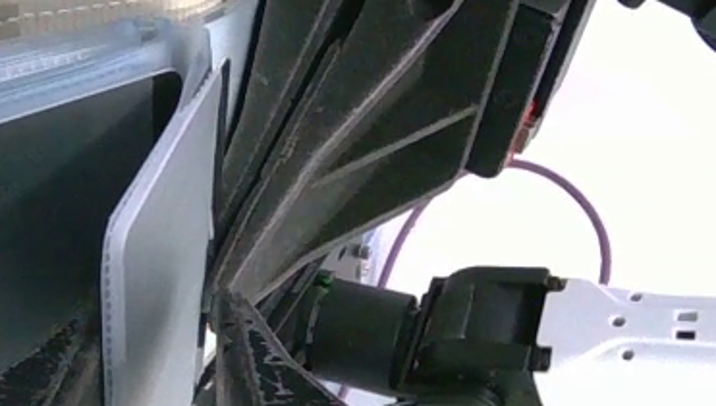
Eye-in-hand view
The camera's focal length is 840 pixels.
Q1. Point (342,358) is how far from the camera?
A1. It's 0.488 meters away.

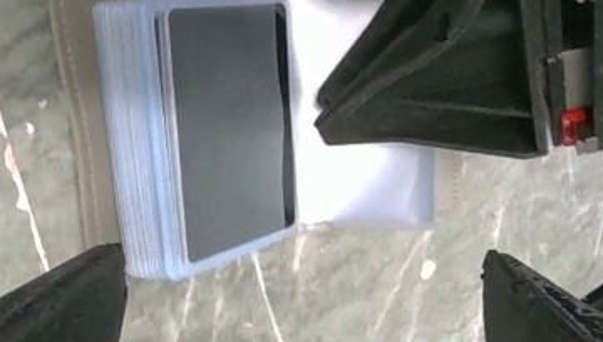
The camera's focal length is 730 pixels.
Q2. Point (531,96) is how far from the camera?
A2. It's 0.214 meters away.

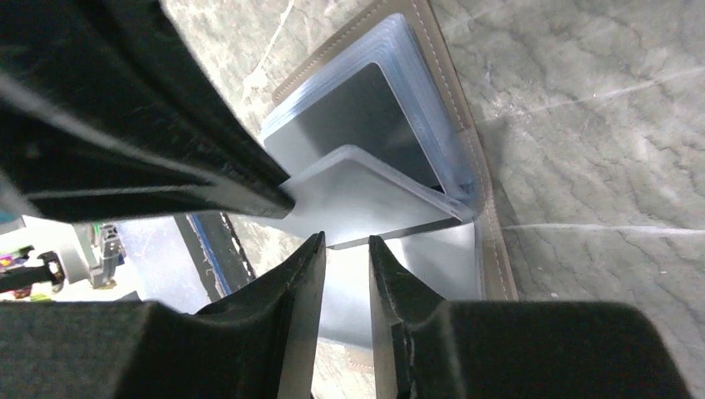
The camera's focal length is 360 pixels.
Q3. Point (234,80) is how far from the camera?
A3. It's 0.241 meters away.

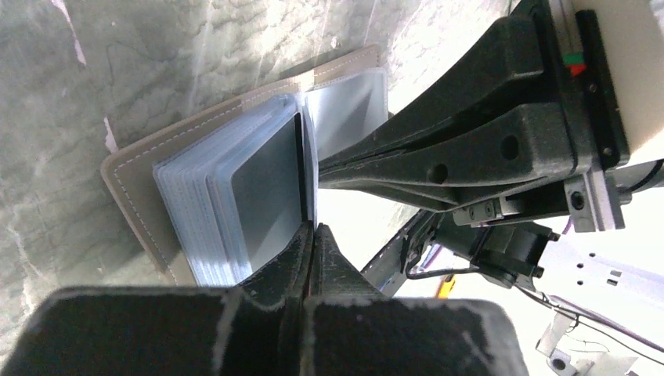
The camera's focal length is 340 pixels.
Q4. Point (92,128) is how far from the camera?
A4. It's 0.103 meters away.

